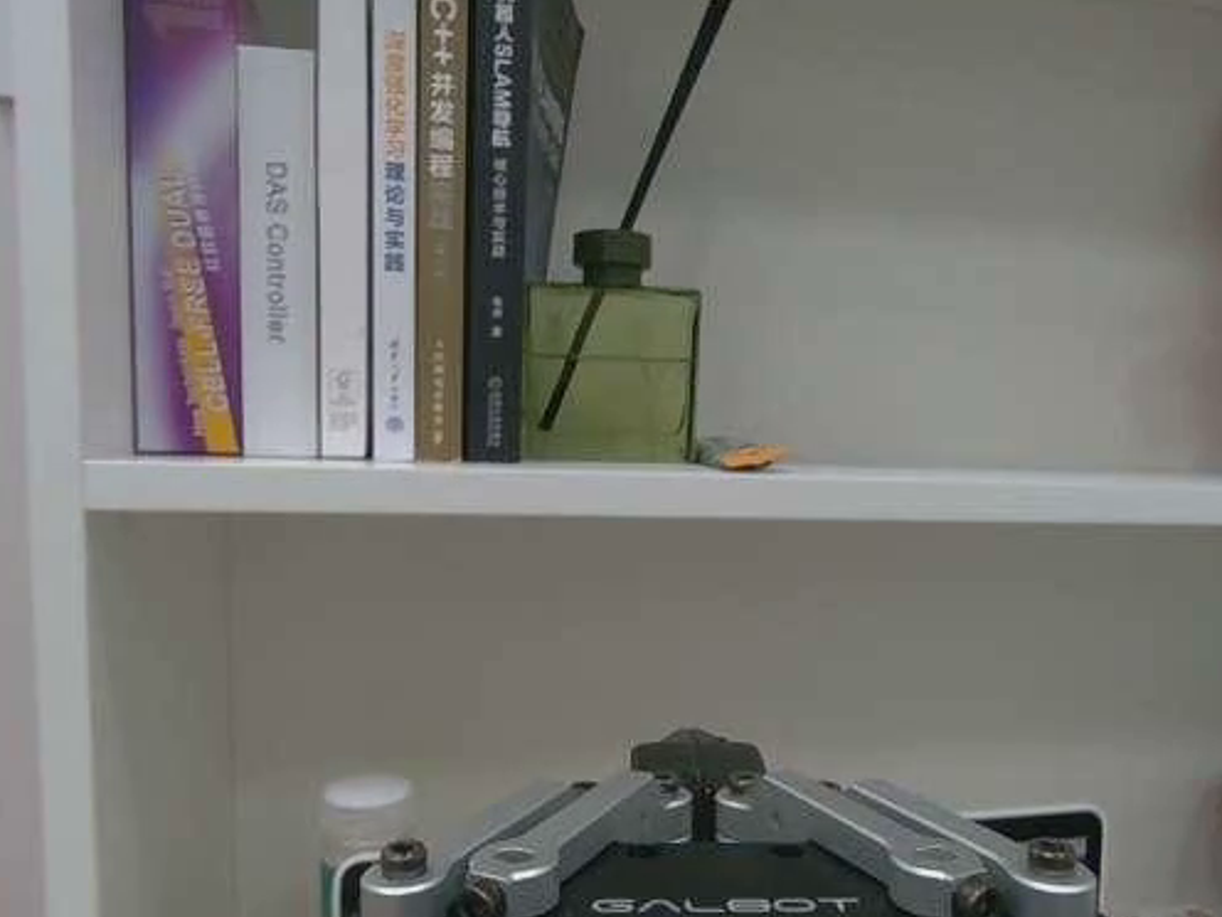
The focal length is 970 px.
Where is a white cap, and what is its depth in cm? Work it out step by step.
Pixel: (363, 812)
Opposite edges: (321, 819), (412, 819)
Apparent size = 412 - 321 = 91 px
Real size ~ 3.9 cm
Depth = focal length * real size / apparent size = 970 * 3.9 / 91 = 41.6 cm
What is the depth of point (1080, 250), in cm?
68.3
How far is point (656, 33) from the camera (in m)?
0.61
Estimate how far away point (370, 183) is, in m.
0.41
